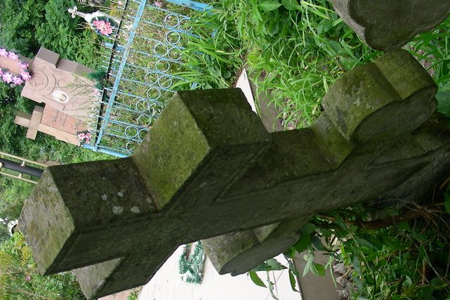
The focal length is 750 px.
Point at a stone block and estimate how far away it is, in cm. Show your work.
Position in the image: (239, 177)
Edges: (31, 244), (433, 110)
Span in pixels = √((433 − 31)² + (244 − 110)²) = 424 px
Real span ≈ 116.0 cm
Distance = focal length × real span / span in pixels = 750 × 116.0 / 424 = 205.2 cm
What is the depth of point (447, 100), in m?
2.247
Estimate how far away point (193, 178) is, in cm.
189.4
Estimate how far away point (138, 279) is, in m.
2.149
